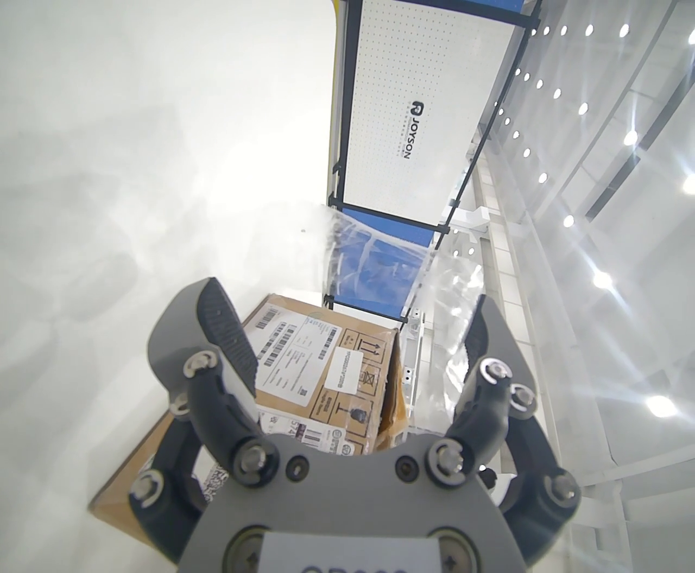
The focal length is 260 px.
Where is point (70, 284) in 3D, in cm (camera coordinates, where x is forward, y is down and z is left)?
(10.8, -0.1, 12.7)

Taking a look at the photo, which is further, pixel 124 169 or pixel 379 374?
pixel 379 374

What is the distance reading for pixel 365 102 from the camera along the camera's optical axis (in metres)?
1.878

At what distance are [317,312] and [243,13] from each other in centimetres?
26.0

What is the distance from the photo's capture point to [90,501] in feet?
0.466

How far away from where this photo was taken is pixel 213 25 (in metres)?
0.136

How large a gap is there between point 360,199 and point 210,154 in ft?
7.802

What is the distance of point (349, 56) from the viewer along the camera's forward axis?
171.4 centimetres

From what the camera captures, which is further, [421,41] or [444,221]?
[444,221]

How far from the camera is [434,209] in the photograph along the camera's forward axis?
229.7cm

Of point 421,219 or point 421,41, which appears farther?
point 421,219

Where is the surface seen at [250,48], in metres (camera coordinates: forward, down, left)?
(0.170, -0.165, 0.073)

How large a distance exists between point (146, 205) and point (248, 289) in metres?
0.144

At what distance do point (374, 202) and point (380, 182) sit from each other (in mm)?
205

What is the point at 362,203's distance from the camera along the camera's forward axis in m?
2.450

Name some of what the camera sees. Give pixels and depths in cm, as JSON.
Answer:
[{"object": "labelled box", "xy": [326, 369], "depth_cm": 25.0}]

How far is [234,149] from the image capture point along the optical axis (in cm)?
18.8

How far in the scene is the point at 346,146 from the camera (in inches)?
83.98
